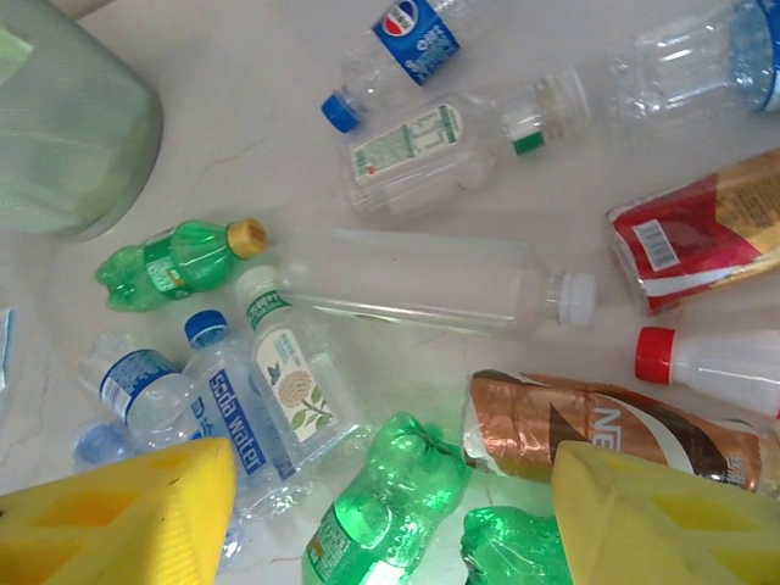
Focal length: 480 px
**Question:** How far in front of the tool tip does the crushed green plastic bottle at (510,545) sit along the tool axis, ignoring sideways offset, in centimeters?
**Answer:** 8.4 centimeters.

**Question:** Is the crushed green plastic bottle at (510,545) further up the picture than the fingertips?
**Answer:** No.

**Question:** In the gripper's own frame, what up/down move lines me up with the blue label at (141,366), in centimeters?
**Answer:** Down by 15.2 centimeters.

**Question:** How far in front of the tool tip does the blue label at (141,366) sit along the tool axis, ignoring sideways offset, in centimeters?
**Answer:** 24.3 centimeters.

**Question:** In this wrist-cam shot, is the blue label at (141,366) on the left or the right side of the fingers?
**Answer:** Left.

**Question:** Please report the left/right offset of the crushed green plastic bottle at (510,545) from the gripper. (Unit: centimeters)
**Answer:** Right by 5.8 centimeters.

